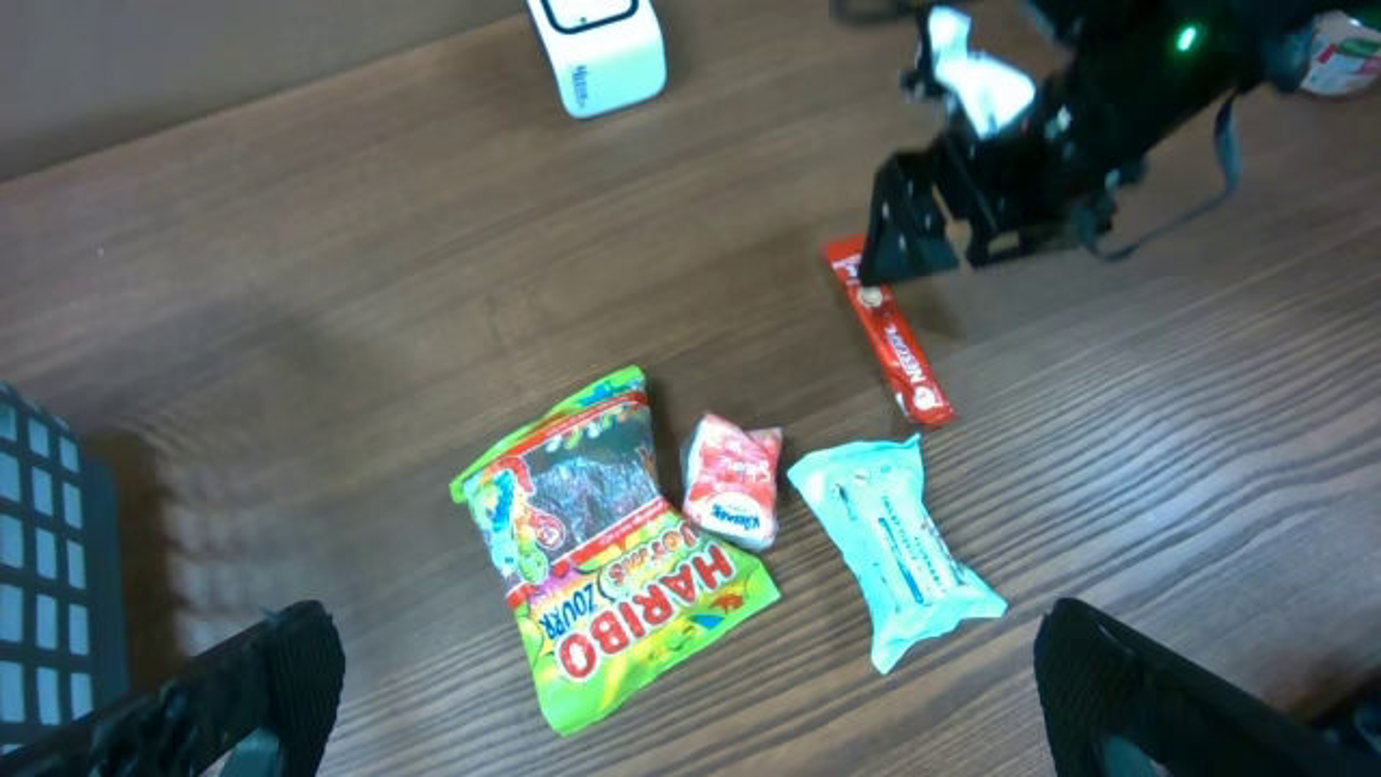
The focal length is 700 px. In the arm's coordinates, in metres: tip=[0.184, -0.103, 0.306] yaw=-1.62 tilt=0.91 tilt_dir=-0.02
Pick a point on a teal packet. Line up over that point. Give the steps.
Teal packet: pixel (859, 478)
Where the gripper would land: (705, 708)
Offset right in the image ≈ 0.089 m
Offset up in the image ≈ 0.122 m
Image right, in the arm's axes = (cos(yaw), sin(yaw)) = (cos(-1.62), sin(-1.62)) = (-0.049, -0.999)
Image up, in the arm's axes = (-sin(yaw), cos(yaw)) = (0.999, -0.049)
Move = offset right × image right + offset up × image up = 0.089 × (-0.049, -0.999) + 0.122 × (0.999, -0.049) = (0.118, -0.095) m
Goal = tip + move = (0.184, -0.103) + (0.118, -0.095) = (0.302, -0.198) m
Distance to move = √(0.118² + (-0.095)²) = 0.151 m
Already lined up (within 0.02 m)? 0.151 ≥ 0.02, so no
